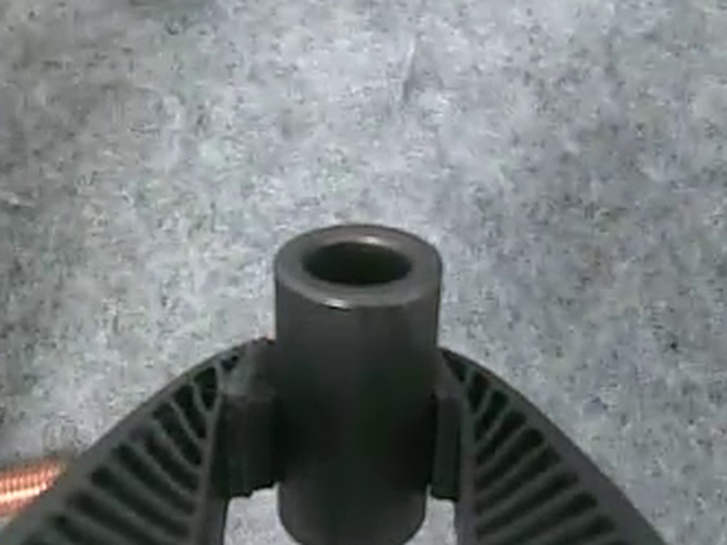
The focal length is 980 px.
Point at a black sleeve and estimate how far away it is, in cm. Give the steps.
Pixel: (358, 386)
Endpoints: (274, 390), (434, 390)
Apparent size = 434 − 274 = 160 px
True size ≈ 1.9 cm
Distance from the camera = focal length × true size ÷ apparent size = 980 × 1.9 ÷ 160 = 11.6 cm
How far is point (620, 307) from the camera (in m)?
0.21
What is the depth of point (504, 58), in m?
0.23
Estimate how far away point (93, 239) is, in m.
0.23
